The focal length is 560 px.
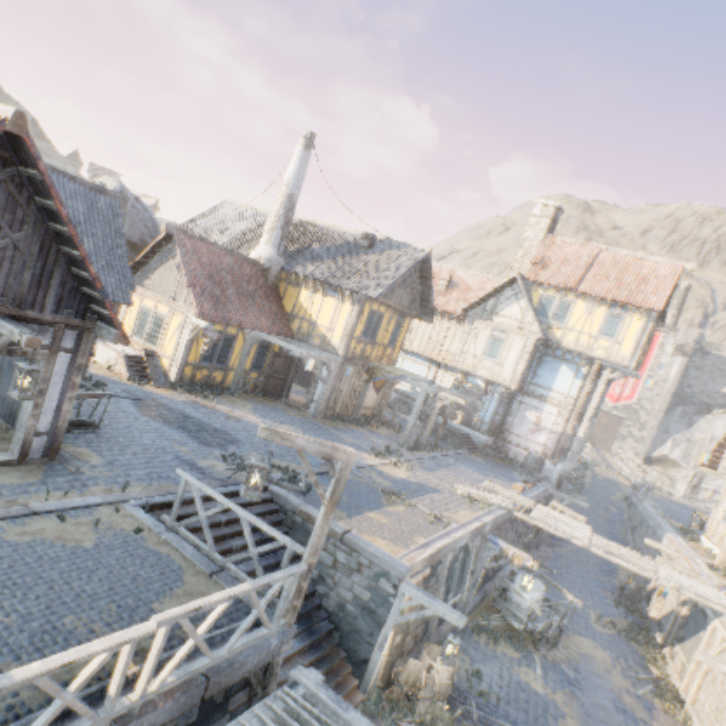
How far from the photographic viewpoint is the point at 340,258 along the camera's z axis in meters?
26.4

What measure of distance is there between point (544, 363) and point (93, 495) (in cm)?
2695

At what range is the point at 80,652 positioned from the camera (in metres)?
4.79

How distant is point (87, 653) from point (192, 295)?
55.2ft

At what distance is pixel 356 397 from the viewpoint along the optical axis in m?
27.4

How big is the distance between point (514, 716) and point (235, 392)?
1513cm

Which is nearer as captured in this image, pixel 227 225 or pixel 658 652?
pixel 658 652

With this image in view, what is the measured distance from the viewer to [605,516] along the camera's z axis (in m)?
36.9

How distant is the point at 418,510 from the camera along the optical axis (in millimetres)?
17245

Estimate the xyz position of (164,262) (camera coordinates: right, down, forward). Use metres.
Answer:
(-7.99, -4.04, 21.45)

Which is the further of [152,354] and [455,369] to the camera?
[455,369]

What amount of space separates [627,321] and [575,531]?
13.7m

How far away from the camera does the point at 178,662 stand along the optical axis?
6199 mm

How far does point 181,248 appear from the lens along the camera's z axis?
20.8 metres

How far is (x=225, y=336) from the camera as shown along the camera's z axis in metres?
22.4

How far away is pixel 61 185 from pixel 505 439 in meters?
26.0

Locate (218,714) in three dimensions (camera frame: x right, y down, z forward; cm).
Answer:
(-205, 493, 755)

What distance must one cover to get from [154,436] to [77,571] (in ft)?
23.6

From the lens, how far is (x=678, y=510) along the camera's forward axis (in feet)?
125

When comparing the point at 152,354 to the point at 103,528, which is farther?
the point at 152,354

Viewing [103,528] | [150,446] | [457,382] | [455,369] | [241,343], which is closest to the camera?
[103,528]

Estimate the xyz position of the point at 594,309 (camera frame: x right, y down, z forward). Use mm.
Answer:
(11810, -2806, 30965)

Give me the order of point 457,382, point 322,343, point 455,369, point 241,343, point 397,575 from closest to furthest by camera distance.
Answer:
point 397,575
point 241,343
point 322,343
point 457,382
point 455,369
